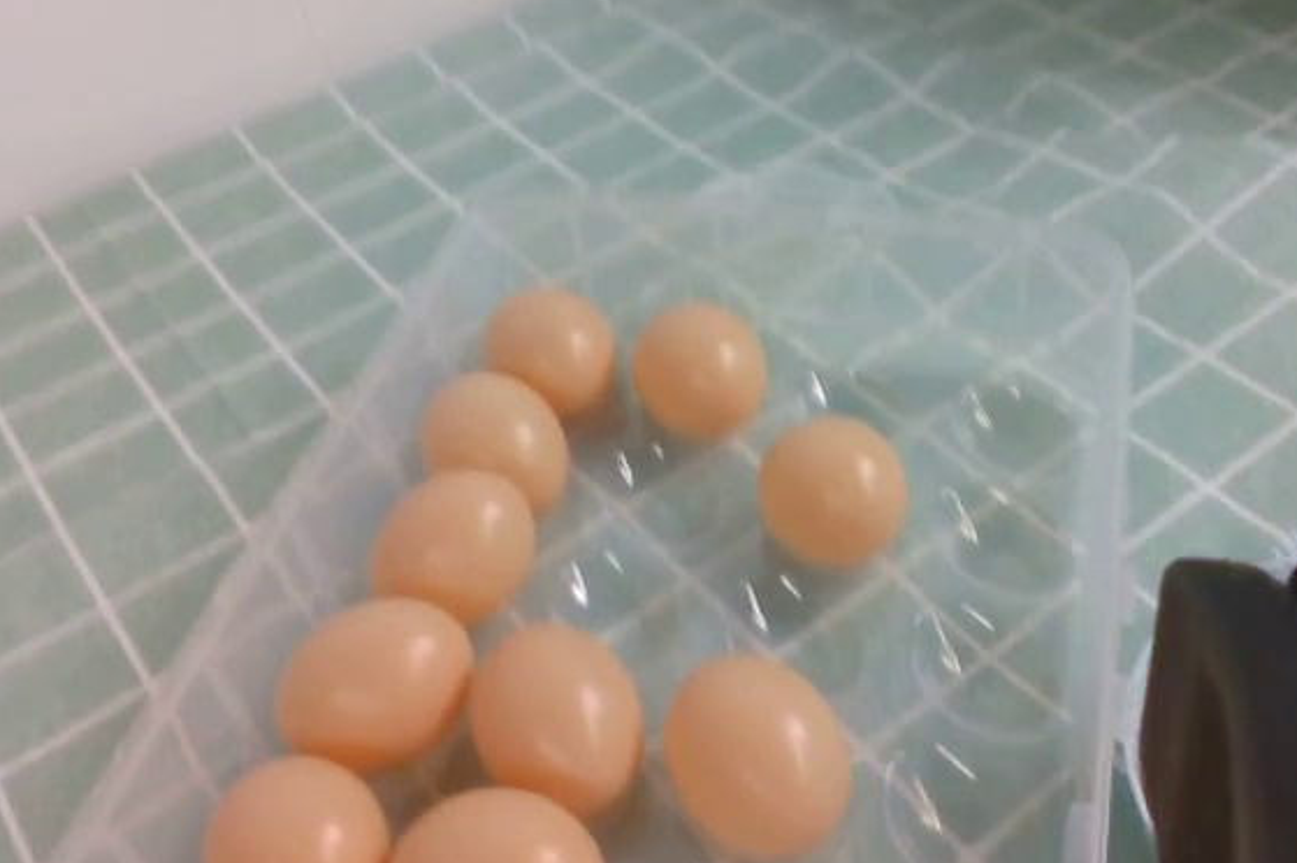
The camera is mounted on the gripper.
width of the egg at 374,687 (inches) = 1.8
